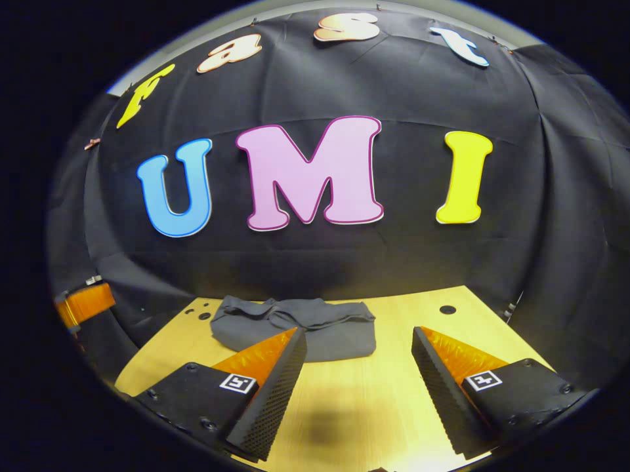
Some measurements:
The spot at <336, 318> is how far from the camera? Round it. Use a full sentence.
The picture puts the spot at <336, 318> at a depth of 57 centimeters.
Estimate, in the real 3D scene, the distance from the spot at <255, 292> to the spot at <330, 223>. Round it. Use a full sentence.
The spot at <255, 292> and the spot at <330, 223> sit about 39 centimeters from each other.
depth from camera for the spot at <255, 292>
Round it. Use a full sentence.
From where the picture was taken, the spot at <255, 292> is about 70 centimeters away.
